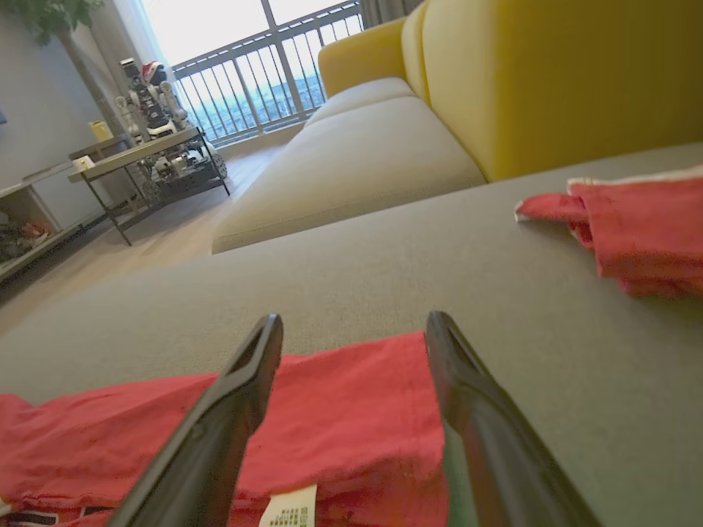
Point column 685, row 391 lies at roughly 172 millimetres from the camera.
In the depth comparison of point column 321, row 216 and point column 562, row 432, the closer one is point column 562, row 432.
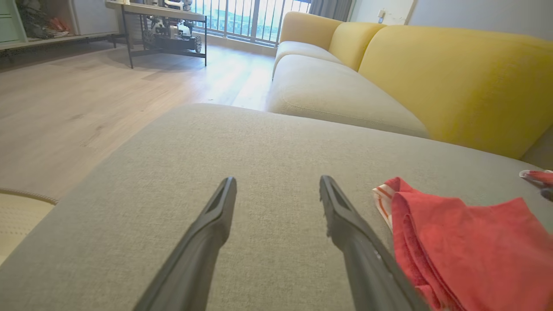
Point column 169, row 26 lies at roughly 2425 millimetres from the camera.
In the depth comparison of point column 410, row 103 and point column 144, row 26, the closer one is point column 410, row 103.
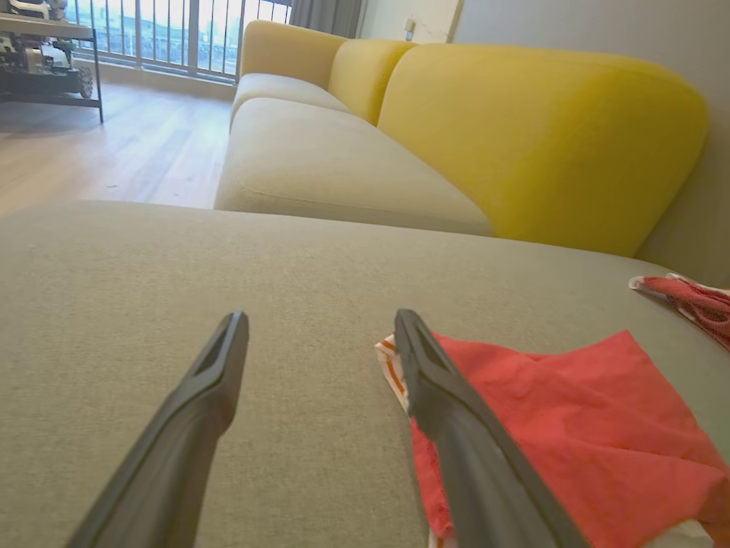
Point column 413, row 178 lies at roughly 823 millimetres from the camera.
In the depth comparison of point column 321, row 56 and point column 111, row 38, the closer one is point column 321, row 56.
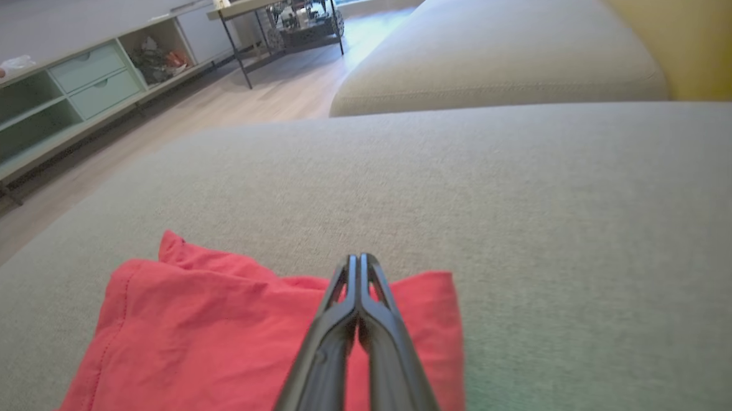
Point column 340, row 60 lies at roughly 2088 millimetres from the camera.
In the depth comparison of point column 73, row 137 and point column 50, row 237, the closer one is point column 50, row 237.
